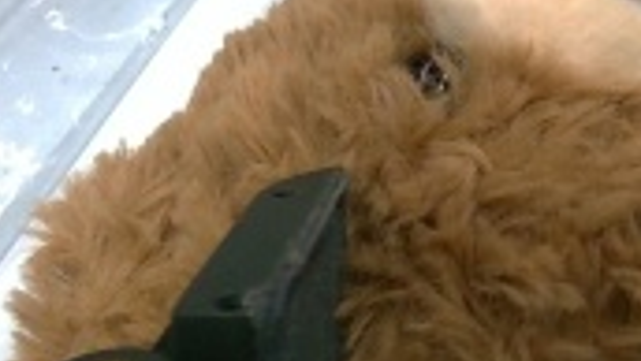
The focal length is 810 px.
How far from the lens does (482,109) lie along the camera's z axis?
11.1 centimetres

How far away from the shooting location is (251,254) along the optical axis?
3.13 inches

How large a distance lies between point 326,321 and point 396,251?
0.01 m

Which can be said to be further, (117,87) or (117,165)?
(117,87)

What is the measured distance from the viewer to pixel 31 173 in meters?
0.27

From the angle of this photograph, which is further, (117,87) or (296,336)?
(117,87)

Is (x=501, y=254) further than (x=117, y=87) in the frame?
No

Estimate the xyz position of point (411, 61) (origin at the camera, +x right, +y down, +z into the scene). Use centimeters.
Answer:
(1.2, -1.6, 10.6)

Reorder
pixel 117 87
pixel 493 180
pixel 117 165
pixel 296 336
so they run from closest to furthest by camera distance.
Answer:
pixel 296 336 < pixel 493 180 < pixel 117 165 < pixel 117 87

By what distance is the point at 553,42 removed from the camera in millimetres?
110

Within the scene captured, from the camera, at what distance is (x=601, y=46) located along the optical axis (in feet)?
0.35

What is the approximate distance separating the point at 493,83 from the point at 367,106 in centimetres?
2.2

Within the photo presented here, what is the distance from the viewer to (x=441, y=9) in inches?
4.45

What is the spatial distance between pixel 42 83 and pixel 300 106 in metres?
0.21

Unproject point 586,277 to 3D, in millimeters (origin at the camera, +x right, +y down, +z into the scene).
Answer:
(30, 11, 87)

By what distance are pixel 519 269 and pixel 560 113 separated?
0.089 ft

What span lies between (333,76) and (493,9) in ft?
0.08

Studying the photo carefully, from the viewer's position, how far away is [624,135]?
0.10m

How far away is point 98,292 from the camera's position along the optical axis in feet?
0.36

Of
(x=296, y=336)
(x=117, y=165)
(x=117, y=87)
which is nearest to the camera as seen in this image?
(x=296, y=336)

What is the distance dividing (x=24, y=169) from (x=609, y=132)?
0.21m

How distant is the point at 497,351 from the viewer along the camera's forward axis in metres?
0.09

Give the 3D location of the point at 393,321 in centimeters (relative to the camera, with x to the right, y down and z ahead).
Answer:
(0.9, 1.6, 9.3)
